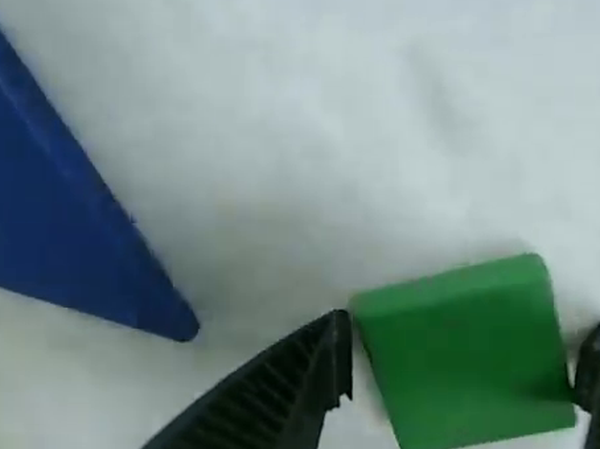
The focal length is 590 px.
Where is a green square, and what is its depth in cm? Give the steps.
Location: (464, 344)
Edge pixels: (376, 377), (561, 337)
Size in the image = sqrt((561 - 376)**2 + (377 - 337)**2) = 189 px
Physical size ~ 3.5 cm
Depth = focal length * physical size / size in the image = 590 * 3.5 / 189 = 10.9 cm
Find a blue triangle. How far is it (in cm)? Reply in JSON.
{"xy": [36, 227], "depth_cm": 10.4}
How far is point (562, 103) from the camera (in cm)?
9.8
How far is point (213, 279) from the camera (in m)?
0.115
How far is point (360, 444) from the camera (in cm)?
12.9
